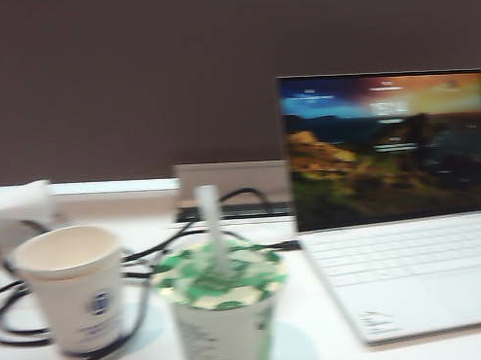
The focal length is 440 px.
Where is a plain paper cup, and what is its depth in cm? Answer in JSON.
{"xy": [70, 287], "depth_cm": 31.5}
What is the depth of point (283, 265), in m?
0.31
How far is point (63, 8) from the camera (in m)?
0.60
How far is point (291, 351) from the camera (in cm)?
36.7
